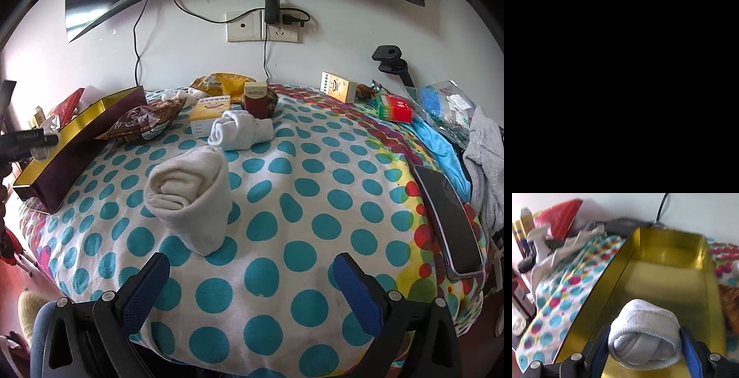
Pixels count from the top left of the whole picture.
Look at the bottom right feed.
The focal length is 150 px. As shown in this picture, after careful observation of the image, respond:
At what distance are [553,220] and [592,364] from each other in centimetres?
50.6

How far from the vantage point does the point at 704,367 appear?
6.0 cm

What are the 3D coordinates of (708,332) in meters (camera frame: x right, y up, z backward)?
(0.111, -0.065, -0.172)

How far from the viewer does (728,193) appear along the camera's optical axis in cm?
26.4

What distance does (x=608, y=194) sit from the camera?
427 millimetres

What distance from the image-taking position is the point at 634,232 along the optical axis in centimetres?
29.6

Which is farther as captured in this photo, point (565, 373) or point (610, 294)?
point (610, 294)

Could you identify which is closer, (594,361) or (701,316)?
(594,361)

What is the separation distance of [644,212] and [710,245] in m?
0.23

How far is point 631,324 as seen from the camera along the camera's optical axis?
0.10m

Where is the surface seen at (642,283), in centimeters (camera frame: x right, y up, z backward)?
(2.9, 0.4, -25.9)

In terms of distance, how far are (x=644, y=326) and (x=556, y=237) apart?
44.3 centimetres

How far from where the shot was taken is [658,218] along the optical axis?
41.7cm

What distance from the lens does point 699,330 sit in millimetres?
178

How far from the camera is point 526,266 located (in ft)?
1.28

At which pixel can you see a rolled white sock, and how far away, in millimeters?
(645, 336), 97 millimeters

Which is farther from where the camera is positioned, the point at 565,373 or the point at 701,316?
the point at 701,316

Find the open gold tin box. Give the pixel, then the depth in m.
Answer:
[667,266], 0.287 m

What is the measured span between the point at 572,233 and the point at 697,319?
465mm
